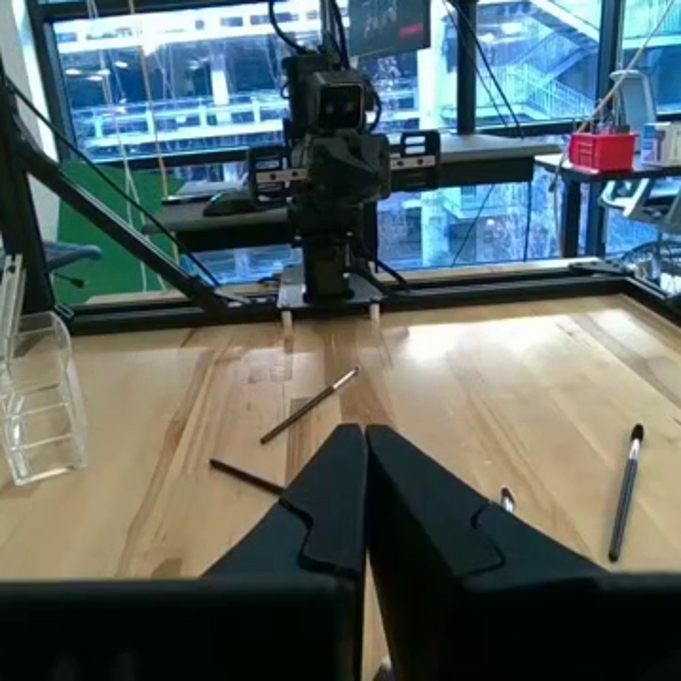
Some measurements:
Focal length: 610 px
Operator: What's the remaining forward stroke to the dark handle located at (632, 463)? Measure in mm. A rough figure will do. Number only.
Robot: 260
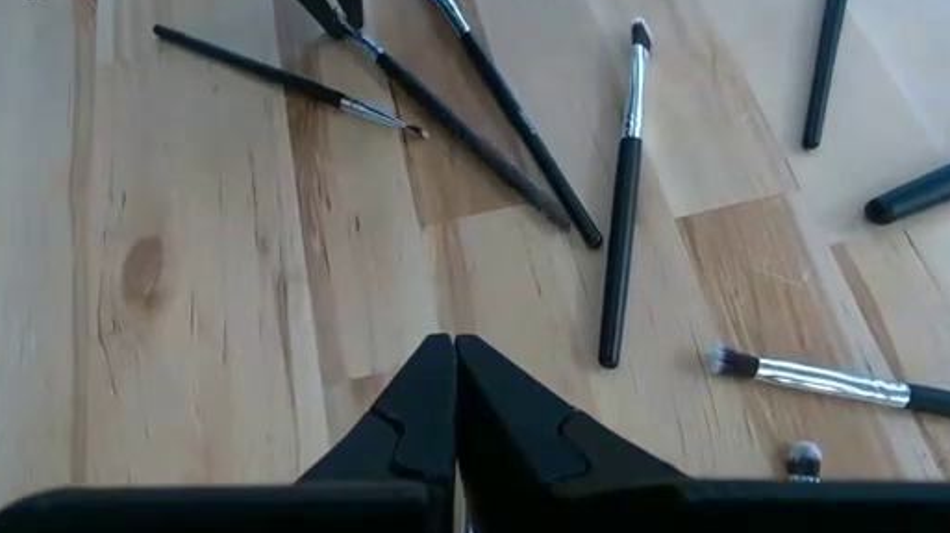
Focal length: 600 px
Operator: What's the remaining forward stroke to the dark handle located at (419, 93)? Measure in mm. A rough figure will do. Number only.
Robot: 151
